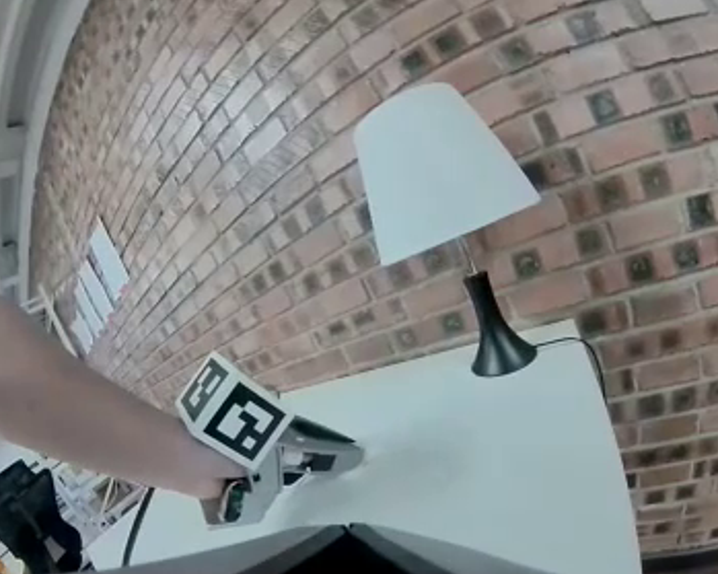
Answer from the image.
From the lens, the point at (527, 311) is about 490 millimetres away.
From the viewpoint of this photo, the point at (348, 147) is 565 millimetres away.
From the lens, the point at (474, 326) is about 539 millimetres away.
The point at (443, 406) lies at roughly 377 millimetres from the camera.
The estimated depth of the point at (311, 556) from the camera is 64 millimetres.
